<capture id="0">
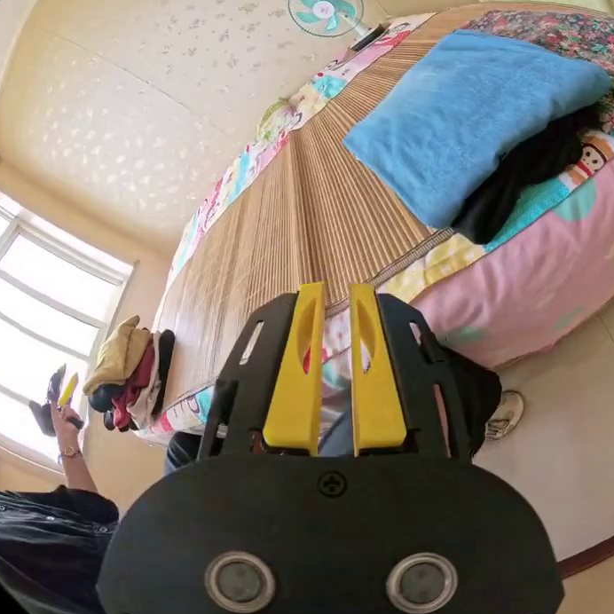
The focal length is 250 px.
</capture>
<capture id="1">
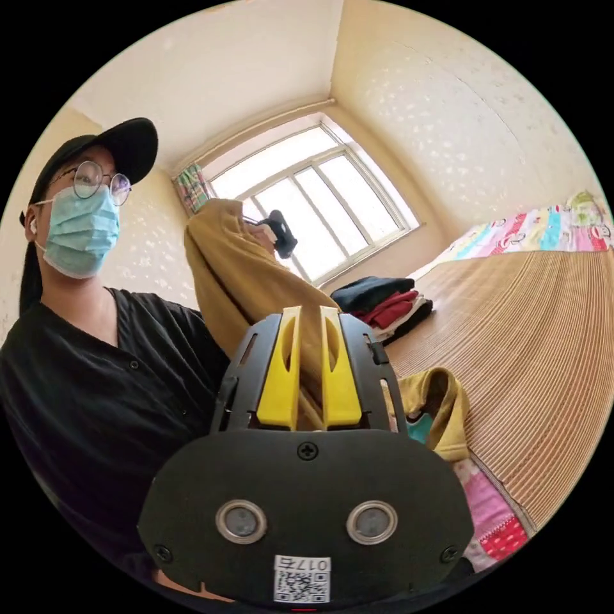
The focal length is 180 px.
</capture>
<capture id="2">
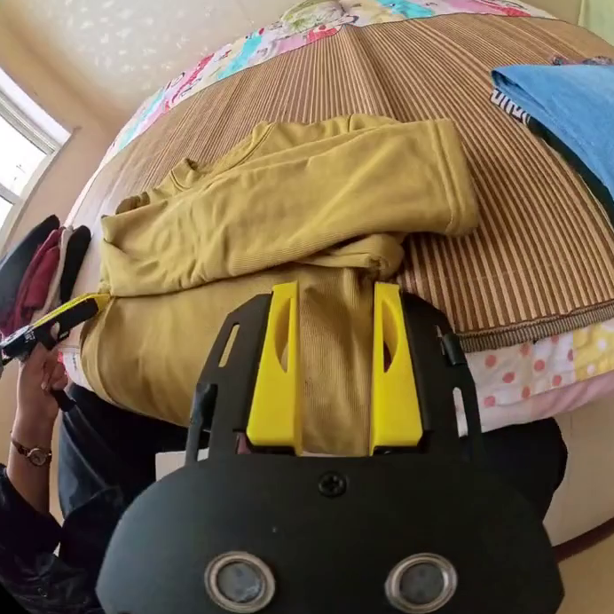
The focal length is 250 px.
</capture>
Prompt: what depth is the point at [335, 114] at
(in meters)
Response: 0.291

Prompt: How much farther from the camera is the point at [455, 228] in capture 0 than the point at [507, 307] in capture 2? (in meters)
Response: 0.061

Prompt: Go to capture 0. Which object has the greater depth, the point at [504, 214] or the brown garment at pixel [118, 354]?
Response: brown garment at pixel [118, 354]

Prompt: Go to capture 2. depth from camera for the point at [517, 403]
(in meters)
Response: 0.133

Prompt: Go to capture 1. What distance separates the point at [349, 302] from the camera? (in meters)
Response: 0.697

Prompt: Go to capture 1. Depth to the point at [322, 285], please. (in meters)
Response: 1.947

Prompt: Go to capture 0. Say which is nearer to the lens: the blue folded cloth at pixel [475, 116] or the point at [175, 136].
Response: blue folded cloth at pixel [475, 116]

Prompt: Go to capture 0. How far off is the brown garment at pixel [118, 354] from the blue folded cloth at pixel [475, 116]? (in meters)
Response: 1.027

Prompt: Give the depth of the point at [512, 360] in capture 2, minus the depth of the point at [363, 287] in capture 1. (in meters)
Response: -0.631

